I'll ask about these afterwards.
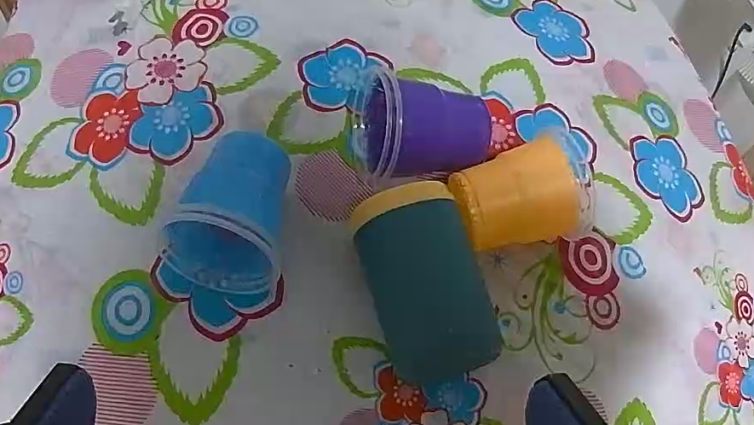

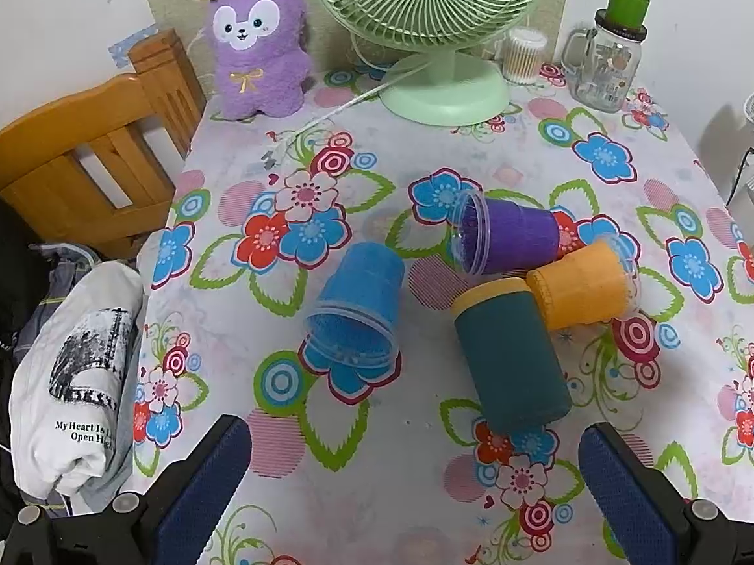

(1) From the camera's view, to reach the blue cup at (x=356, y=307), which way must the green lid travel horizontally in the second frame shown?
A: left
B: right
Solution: A
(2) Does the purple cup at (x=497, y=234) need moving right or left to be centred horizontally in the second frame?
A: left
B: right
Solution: A
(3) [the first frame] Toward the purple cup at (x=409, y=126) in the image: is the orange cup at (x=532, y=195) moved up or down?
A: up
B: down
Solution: A
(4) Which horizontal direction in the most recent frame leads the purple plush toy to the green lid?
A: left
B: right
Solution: B
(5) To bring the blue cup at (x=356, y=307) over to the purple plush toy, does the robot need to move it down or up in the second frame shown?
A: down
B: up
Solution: B
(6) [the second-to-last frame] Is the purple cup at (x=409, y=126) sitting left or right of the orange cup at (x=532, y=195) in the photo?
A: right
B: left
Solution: B
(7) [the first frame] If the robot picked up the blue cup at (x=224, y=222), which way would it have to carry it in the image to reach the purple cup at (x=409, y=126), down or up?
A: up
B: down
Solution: A
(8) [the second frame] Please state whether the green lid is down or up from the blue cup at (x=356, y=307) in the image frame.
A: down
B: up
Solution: B
